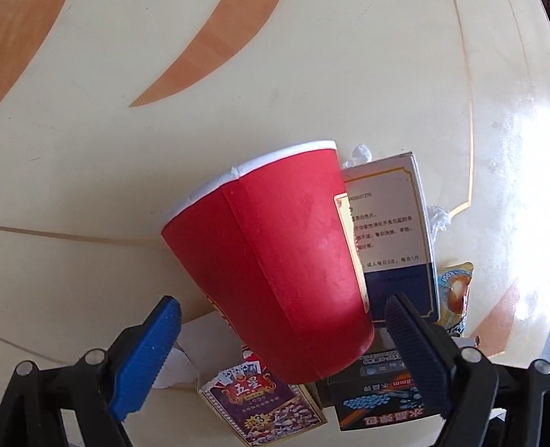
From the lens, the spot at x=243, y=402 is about 14.6 cm away.
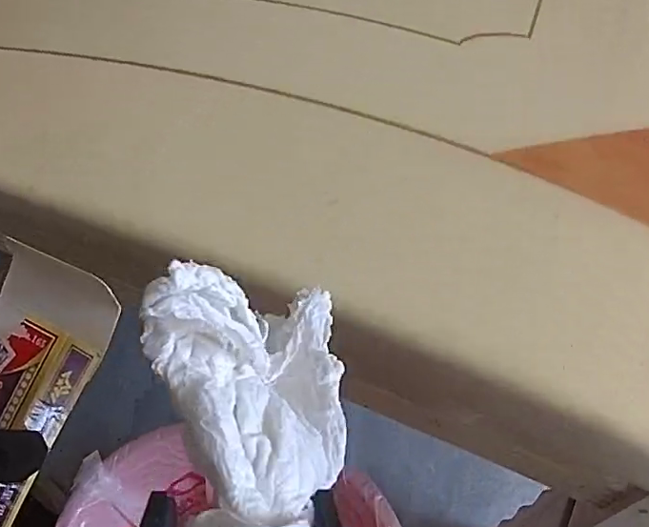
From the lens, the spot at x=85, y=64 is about 35.1 cm away.
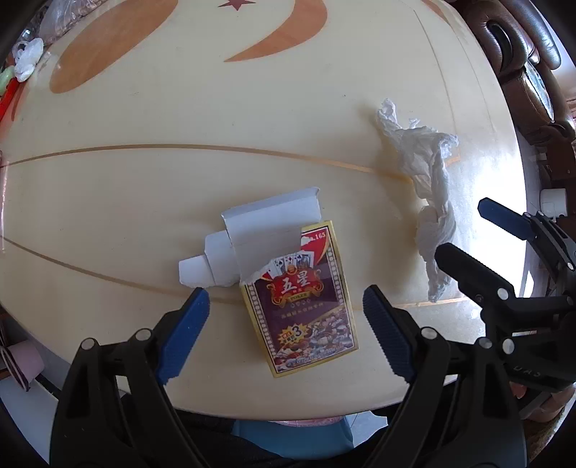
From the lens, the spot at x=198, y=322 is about 9.4 cm away.
